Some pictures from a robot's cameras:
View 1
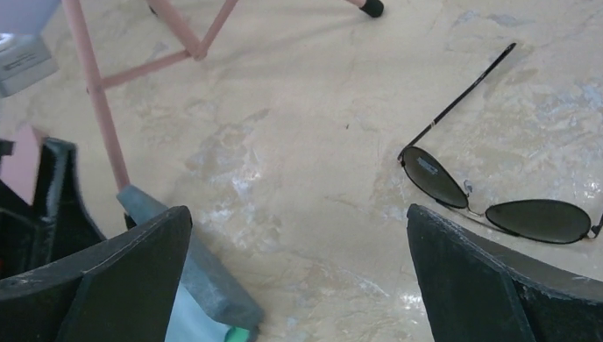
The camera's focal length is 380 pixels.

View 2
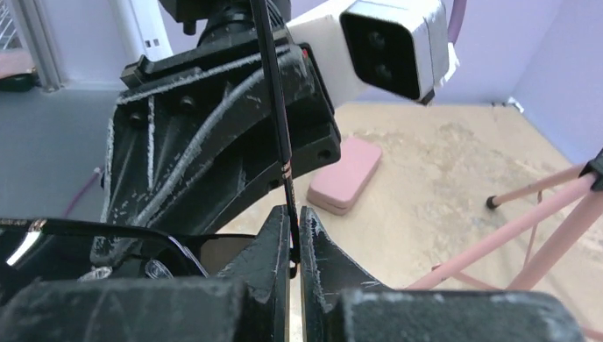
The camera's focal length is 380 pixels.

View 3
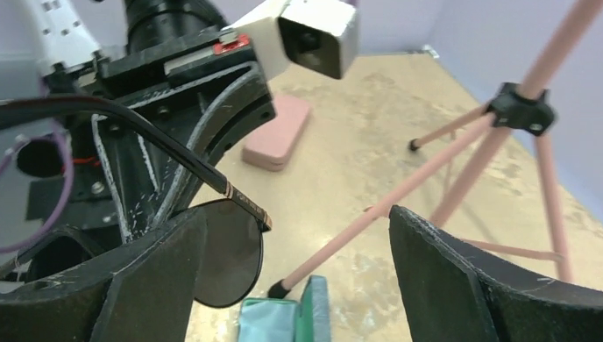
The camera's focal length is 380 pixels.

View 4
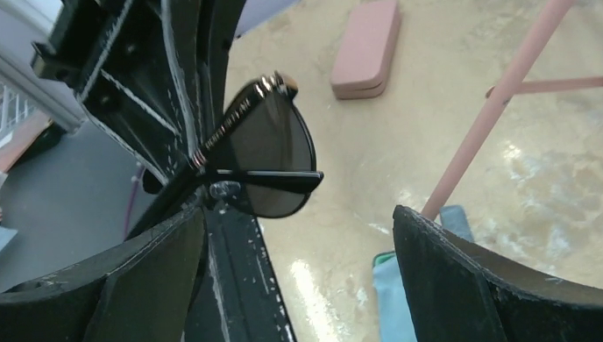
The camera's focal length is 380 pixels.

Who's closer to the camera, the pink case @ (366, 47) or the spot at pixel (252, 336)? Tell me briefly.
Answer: It looks like the spot at pixel (252, 336) is nearer.
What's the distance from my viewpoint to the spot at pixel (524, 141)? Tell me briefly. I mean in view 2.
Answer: Approximately 31.0 inches.
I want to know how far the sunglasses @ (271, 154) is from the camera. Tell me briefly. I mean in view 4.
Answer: Its depth is about 5.1 inches.
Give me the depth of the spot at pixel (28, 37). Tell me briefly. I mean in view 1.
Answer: I'd estimate 9.1 inches.
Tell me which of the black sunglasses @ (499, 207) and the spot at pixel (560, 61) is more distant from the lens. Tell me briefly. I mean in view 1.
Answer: The spot at pixel (560, 61) is the more distant one.
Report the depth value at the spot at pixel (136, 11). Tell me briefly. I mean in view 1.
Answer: Roughly 25.6 inches.
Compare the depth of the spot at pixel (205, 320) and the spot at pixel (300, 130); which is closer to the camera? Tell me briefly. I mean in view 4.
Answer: It's the spot at pixel (300, 130).
